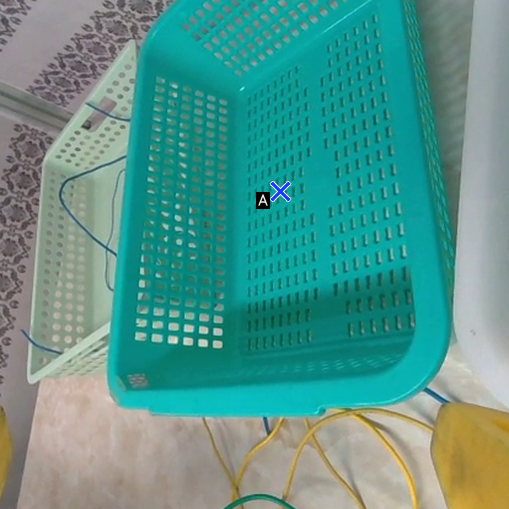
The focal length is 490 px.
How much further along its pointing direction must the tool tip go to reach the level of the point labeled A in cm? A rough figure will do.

33 centimeters from the fingertips.

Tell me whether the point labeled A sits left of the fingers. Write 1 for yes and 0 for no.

0

